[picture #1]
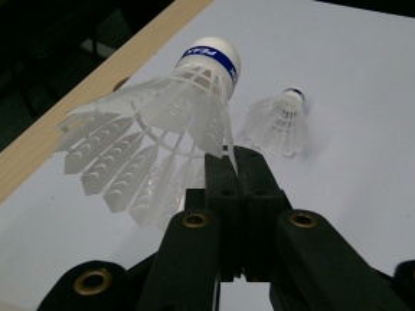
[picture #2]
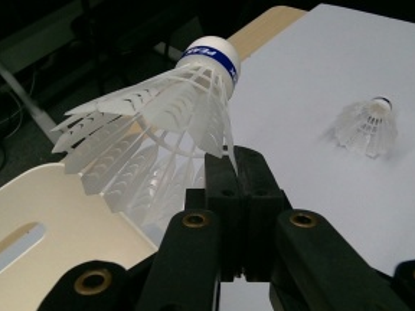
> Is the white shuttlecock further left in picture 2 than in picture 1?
No
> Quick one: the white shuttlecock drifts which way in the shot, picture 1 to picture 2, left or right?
Right
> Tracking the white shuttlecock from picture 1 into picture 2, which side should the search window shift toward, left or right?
Right
